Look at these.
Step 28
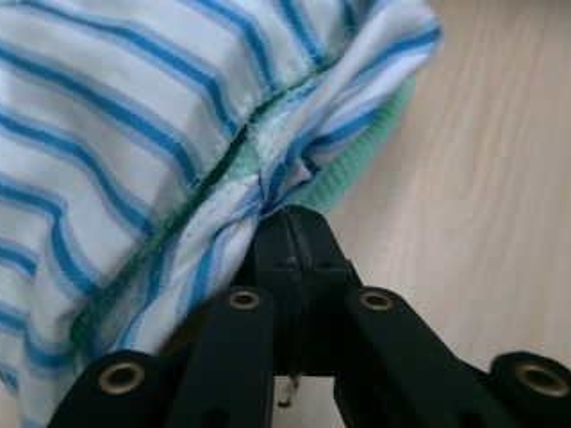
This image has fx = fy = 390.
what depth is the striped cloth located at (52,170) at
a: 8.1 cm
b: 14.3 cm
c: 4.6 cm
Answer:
a: 8.1 cm
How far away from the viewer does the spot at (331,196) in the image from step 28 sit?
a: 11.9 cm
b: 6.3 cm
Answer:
a: 11.9 cm
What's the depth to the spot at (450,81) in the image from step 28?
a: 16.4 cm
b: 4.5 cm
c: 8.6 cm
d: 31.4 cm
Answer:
a: 16.4 cm
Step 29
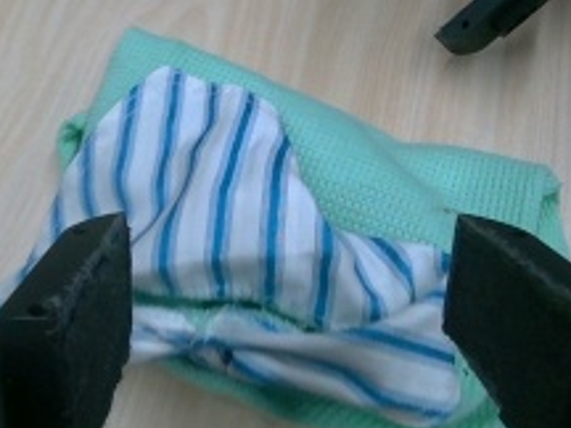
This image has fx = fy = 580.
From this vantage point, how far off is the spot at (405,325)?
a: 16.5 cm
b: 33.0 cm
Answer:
a: 16.5 cm
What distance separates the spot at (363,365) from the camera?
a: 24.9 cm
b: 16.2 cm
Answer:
b: 16.2 cm
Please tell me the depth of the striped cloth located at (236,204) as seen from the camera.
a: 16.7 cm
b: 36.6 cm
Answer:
a: 16.7 cm
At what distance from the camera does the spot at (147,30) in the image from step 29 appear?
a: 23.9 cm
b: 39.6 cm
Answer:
a: 23.9 cm
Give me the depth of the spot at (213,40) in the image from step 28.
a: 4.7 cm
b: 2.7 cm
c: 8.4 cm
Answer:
c: 8.4 cm
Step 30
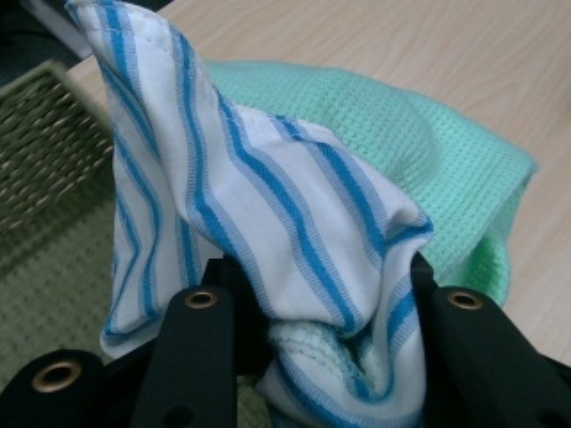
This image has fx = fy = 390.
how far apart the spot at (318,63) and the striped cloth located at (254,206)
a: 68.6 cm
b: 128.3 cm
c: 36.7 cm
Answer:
c: 36.7 cm
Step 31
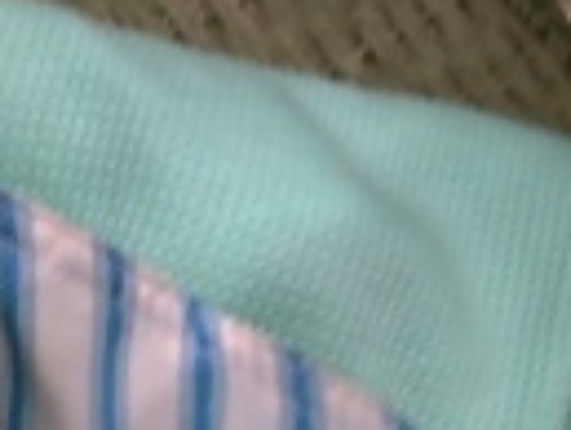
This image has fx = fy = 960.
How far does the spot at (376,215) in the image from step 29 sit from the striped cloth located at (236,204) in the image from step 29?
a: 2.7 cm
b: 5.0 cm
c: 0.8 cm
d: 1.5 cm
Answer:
b: 5.0 cm
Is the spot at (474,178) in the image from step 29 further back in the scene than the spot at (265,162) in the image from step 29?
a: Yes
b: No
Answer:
a: Yes
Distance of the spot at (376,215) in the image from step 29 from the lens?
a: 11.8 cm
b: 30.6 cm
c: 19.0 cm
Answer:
c: 19.0 cm
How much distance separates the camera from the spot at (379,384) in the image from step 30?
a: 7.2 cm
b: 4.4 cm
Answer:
a: 7.2 cm
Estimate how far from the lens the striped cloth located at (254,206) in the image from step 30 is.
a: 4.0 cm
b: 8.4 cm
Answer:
b: 8.4 cm
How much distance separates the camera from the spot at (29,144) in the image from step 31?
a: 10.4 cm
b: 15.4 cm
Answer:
b: 15.4 cm
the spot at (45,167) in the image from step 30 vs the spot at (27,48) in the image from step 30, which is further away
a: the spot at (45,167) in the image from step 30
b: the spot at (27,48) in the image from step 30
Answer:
b: the spot at (27,48) in the image from step 30
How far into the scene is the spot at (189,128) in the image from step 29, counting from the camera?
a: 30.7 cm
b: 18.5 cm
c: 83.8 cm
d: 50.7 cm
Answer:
b: 18.5 cm
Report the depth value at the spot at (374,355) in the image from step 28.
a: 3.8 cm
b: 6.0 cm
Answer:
b: 6.0 cm
